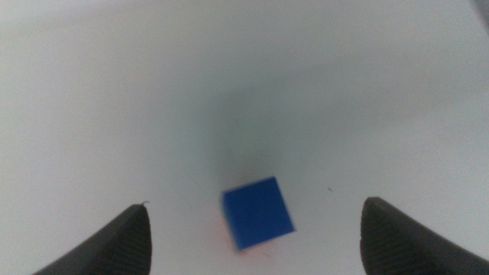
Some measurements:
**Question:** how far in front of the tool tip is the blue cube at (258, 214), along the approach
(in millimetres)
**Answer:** 151 millimetres

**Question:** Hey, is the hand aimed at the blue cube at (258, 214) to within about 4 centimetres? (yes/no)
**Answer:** No

